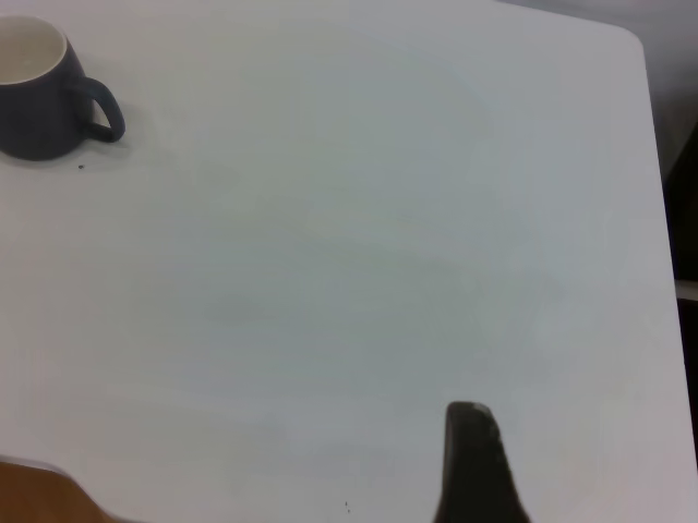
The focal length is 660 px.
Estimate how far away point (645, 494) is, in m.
0.475
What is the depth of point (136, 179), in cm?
56.9
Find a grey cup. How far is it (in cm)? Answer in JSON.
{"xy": [43, 98], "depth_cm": 51.0}
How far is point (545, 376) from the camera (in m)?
0.514
